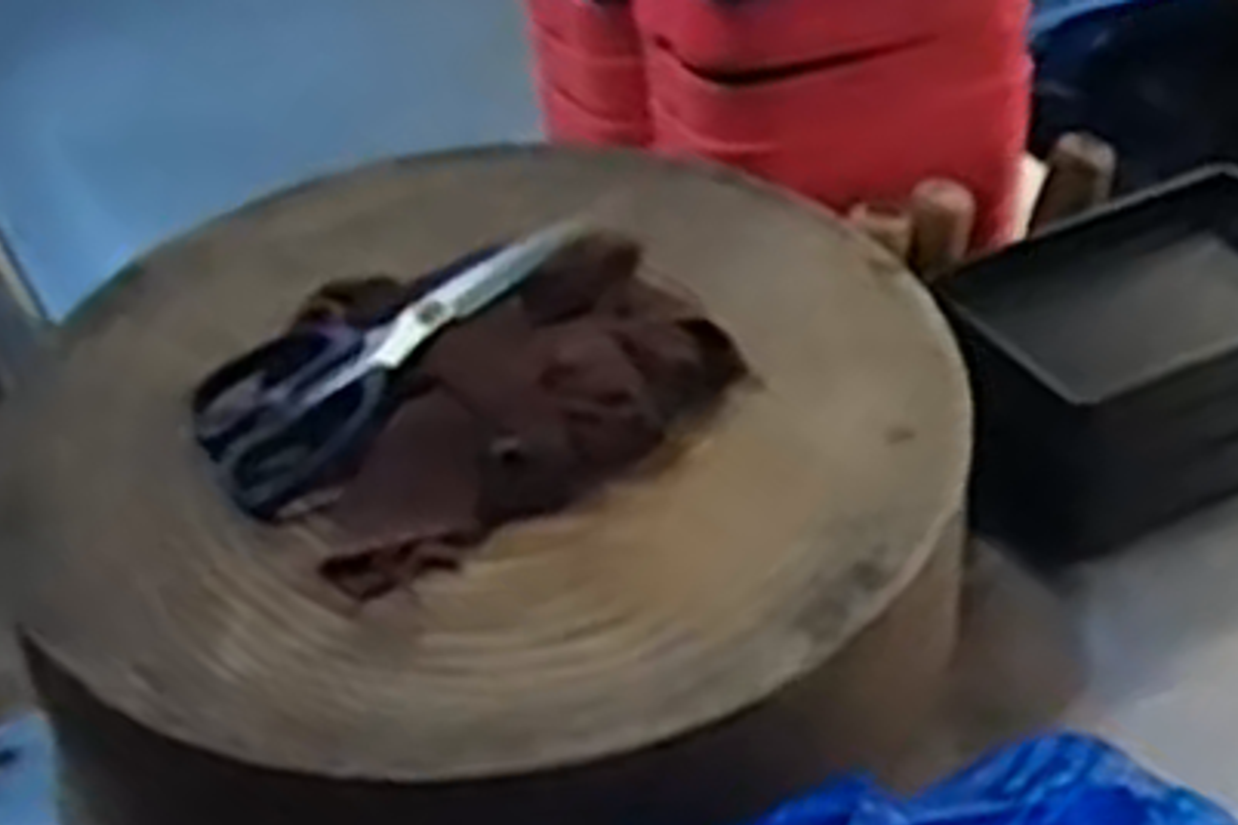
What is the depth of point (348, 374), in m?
0.815
